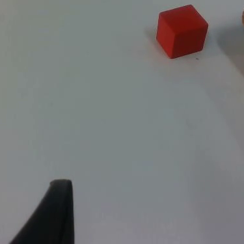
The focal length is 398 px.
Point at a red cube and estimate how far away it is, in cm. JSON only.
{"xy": [182, 31], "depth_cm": 52.3}
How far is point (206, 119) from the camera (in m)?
0.49
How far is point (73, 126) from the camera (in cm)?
48.9
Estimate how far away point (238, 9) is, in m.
0.62
